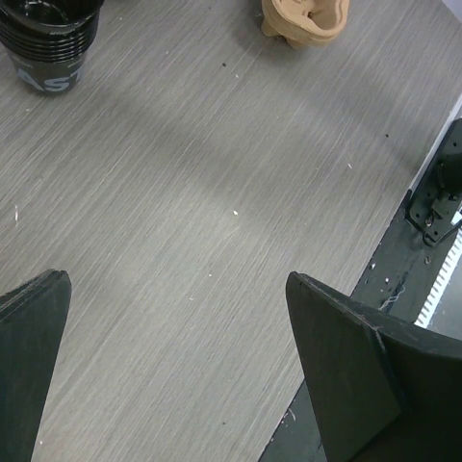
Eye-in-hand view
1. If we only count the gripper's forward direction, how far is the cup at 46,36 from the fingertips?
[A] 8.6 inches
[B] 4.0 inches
[A]
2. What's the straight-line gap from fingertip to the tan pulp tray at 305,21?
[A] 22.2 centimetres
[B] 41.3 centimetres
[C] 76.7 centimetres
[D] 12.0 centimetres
[B]
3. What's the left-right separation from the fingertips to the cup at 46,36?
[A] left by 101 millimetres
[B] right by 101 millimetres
[A]
